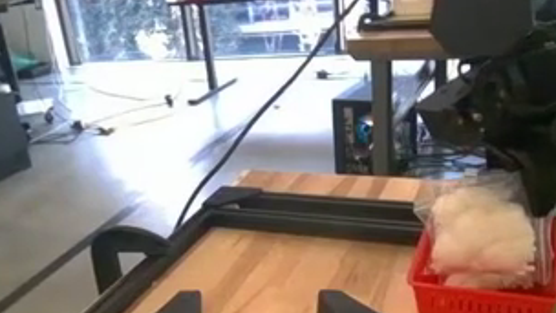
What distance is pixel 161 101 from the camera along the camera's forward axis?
16.110ft

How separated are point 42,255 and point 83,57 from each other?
349.8 centimetres

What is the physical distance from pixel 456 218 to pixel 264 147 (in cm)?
310.8

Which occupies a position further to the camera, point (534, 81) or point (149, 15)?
point (149, 15)

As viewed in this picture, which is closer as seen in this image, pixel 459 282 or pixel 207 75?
pixel 459 282

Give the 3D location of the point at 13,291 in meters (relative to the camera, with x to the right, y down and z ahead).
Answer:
(-1.108, 0.564, 2.339)

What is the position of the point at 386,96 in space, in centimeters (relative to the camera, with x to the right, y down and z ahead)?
(37.0, -20.4, 214.0)

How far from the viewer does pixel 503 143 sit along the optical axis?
1.590 feet

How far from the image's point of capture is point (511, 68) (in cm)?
44.6

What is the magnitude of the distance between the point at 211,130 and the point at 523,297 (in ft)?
12.325

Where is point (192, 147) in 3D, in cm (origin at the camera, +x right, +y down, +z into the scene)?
(-56.0, -5.6, 384.9)

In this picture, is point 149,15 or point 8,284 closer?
point 8,284

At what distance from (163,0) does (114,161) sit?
2046 mm

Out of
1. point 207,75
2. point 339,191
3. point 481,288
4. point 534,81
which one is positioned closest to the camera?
point 534,81

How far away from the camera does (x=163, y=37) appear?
536.7 centimetres

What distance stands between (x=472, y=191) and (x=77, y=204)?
293.7 centimetres

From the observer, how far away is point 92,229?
2830mm

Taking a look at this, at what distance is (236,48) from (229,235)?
4.633 m

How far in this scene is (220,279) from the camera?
62.9 cm

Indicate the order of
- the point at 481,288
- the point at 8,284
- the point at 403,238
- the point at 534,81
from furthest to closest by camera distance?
the point at 8,284, the point at 403,238, the point at 481,288, the point at 534,81

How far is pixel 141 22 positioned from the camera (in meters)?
5.398

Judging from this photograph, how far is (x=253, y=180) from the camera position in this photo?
2.843 ft

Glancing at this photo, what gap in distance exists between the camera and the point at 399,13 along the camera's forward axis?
214.7cm
